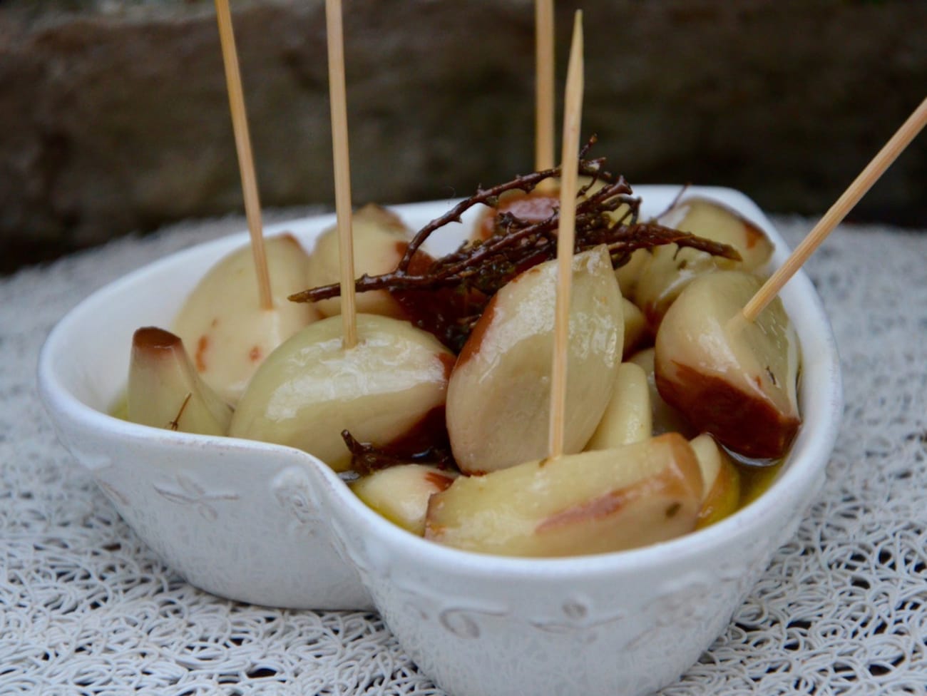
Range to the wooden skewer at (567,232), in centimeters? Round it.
17 cm
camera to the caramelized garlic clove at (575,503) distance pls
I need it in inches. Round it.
7 in
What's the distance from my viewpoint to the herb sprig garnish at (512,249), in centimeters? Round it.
20 cm
